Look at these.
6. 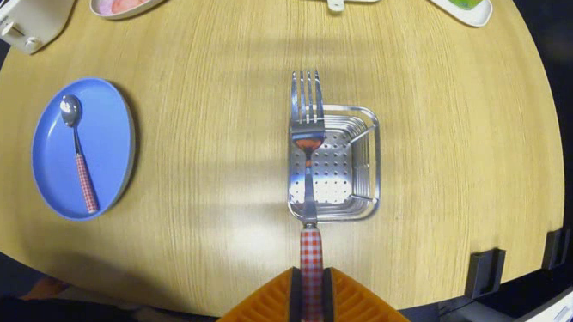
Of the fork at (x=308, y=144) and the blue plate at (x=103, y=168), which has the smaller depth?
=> fork
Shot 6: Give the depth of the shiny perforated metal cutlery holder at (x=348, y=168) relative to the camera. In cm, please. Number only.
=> 29.7
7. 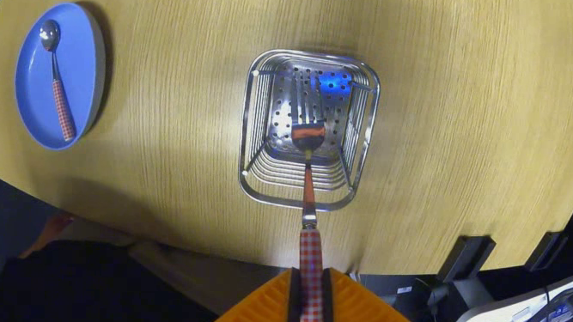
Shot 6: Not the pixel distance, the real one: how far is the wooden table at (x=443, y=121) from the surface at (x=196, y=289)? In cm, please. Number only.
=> 38.2
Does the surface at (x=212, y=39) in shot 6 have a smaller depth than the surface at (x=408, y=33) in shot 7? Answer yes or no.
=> no
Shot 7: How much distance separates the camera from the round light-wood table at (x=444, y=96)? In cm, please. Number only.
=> 22.1
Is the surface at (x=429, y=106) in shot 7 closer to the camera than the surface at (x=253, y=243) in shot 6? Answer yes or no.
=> yes
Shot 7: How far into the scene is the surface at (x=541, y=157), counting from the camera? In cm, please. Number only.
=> 22.3
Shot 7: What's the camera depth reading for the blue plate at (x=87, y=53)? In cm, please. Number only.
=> 24.3
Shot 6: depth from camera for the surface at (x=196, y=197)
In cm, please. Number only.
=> 30.8
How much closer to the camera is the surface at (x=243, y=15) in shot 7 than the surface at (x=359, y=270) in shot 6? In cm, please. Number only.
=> 6.5
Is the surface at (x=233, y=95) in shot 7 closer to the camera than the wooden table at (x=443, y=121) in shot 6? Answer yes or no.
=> yes
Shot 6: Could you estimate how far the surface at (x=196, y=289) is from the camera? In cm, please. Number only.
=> 29.5
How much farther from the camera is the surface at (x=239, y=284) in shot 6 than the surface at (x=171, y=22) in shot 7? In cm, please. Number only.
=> 6.1
